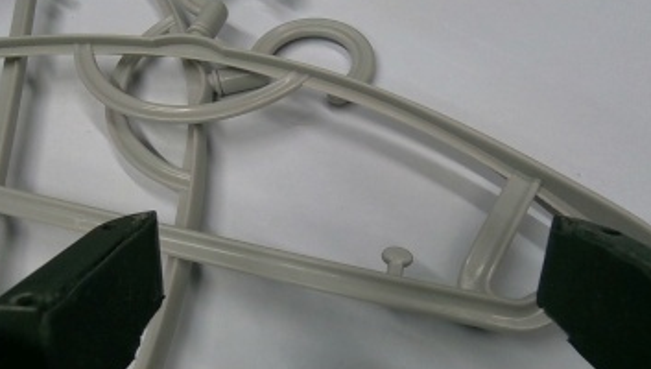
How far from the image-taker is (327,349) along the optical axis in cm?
13.8

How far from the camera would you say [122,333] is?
70mm

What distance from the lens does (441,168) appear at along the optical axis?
0.175 m

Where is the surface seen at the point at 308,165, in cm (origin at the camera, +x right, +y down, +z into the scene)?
(-0.8, -0.9, 18.0)

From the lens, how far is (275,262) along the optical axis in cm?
14.6

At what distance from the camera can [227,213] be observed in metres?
0.169

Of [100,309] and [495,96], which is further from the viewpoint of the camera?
[495,96]

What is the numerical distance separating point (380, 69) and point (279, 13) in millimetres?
75

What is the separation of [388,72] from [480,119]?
2.02 inches

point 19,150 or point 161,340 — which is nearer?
point 161,340

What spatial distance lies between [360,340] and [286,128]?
0.101 metres

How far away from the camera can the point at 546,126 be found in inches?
7.26

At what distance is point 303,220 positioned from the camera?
0.541 ft

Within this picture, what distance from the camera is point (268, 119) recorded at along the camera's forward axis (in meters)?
0.195

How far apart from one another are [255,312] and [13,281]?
0.103 m

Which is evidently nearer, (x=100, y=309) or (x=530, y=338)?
(x=100, y=309)

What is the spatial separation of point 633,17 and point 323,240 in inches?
8.06

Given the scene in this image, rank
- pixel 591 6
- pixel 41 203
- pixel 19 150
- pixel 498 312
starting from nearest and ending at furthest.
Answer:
1. pixel 498 312
2. pixel 41 203
3. pixel 19 150
4. pixel 591 6

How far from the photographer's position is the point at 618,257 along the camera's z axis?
7.2 centimetres

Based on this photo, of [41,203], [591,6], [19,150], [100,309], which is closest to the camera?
[100,309]

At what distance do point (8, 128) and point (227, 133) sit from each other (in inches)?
4.38

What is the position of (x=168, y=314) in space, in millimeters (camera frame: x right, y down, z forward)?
(-57, 48, 143)

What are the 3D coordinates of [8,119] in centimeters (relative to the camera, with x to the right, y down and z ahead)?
(-16.0, -3.3, 19.5)
